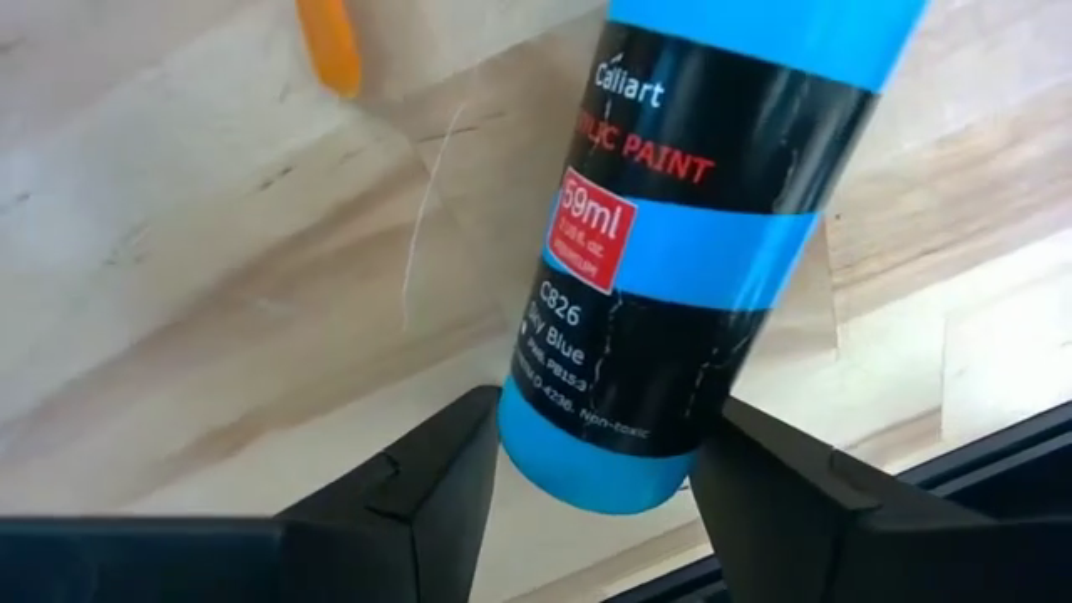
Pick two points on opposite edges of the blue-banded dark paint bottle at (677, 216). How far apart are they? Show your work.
Actual size: about 3.3 cm
Opposite edges: (567, 162), (789, 272)
Apparent size = sqrt((789 - 567)^2 + (272 - 162)^2) = 248 px
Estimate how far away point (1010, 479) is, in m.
0.128
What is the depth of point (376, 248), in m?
0.078
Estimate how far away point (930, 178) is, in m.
0.084
